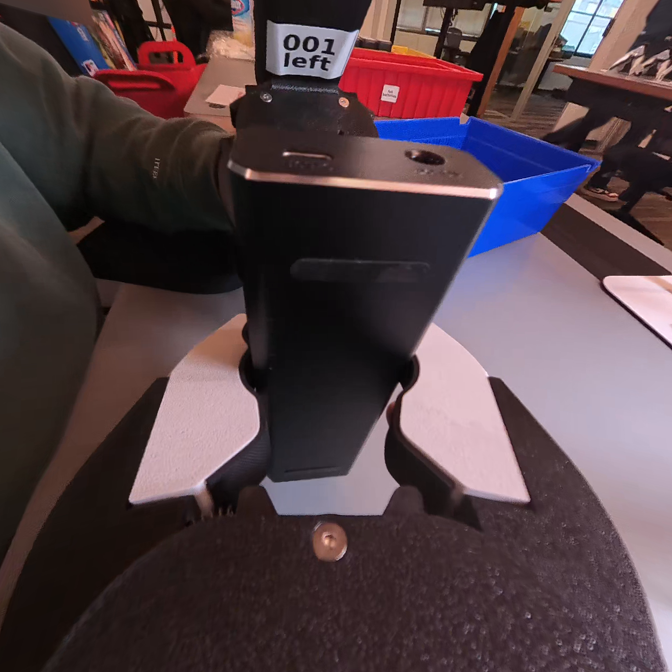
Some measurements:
Prompt: Distance from the surface at column 633, row 610 to the surface at column 22, row 413? In millimetres, please.
Response: 261 millimetres

Prompt: How far away does the surface at column 22, row 413 sit from the point where this was shot? In millimetres, please.
Response: 171 millimetres

Prompt: Is the surface at column 647, row 51 nearer to the point the photo was taken from than the surface at column 90, row 295?
Response: no

